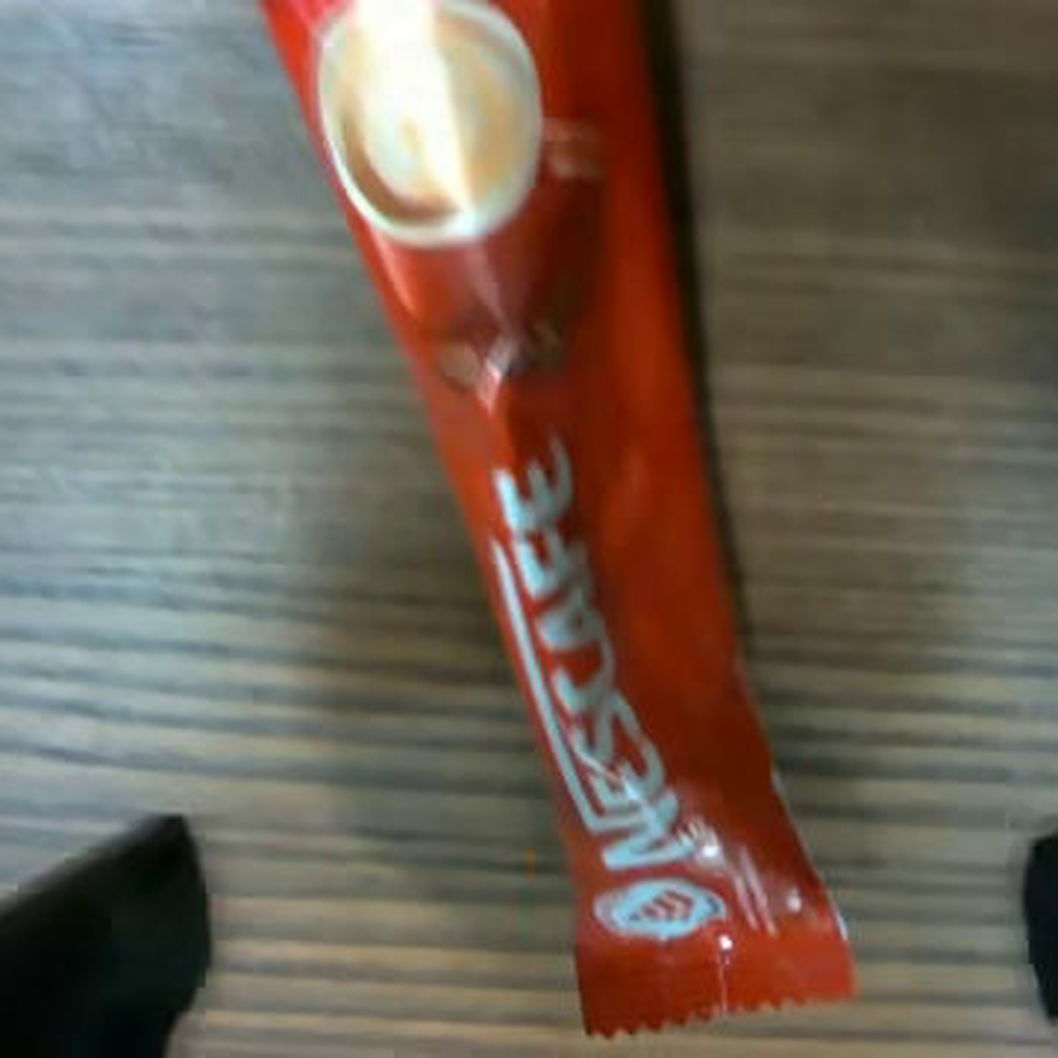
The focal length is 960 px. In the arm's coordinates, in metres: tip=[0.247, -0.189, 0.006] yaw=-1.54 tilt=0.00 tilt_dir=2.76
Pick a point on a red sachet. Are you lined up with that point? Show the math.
Red sachet: pixel (474, 98)
Spot straight below the gripper: (624, 826)
Error right in the image ≈ -0.012 m
Error up in the image ≈ 0.069 m
Image right, in the arm's axes = (cos(yaw), sin(yaw)) = (cos(-1.54), sin(-1.54)) = (0.031, -1.000)
Image up, in the arm's axes = (-sin(yaw), cos(yaw)) = (1.000, 0.031)
Move = error right × image right + error up × image up = -0.012 × (0.031, -1.000) + 0.069 × (1.000, 0.031) = (0.069, 0.014) m
Target = tip + move = (0.247, -0.189) + (0.069, 0.014) = (0.316, -0.175) m
Distance to move = √(0.069² + 0.014²) = 0.070 m
Lined up (within 0.02 m)? 0.070 ≥ 0.02, so no
